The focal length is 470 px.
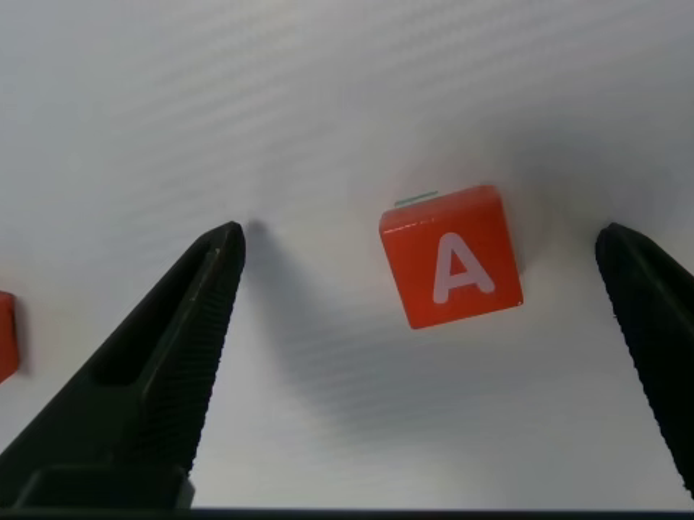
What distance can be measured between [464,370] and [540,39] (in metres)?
0.092

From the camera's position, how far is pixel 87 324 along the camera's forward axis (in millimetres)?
152

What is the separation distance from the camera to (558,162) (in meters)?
0.114

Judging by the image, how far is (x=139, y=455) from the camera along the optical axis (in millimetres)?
73

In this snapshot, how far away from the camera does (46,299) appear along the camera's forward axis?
0.150 metres

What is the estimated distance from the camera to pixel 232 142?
0.405ft

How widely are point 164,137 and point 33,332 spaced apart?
8.2cm

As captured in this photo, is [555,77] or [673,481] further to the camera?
[673,481]

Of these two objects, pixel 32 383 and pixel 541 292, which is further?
pixel 32 383

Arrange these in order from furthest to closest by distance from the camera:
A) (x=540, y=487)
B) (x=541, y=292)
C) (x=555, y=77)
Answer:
(x=540, y=487) > (x=541, y=292) > (x=555, y=77)

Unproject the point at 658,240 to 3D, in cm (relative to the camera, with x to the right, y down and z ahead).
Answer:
(8.3, -0.5, 11.7)

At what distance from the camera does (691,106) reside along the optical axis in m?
0.105

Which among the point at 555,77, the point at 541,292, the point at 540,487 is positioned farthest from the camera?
the point at 540,487

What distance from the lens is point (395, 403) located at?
0.148 m

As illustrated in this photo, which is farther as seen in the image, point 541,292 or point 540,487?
point 540,487

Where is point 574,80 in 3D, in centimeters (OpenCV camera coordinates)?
(5.4, -4.3, 10.6)

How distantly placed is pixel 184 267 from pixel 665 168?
0.387ft

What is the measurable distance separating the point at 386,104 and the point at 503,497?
0.135 m

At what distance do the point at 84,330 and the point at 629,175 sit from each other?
16.5 centimetres

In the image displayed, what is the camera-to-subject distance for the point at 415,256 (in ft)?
0.371

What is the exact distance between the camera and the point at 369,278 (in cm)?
13.3

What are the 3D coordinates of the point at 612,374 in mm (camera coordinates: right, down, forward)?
(80, 34, 134)
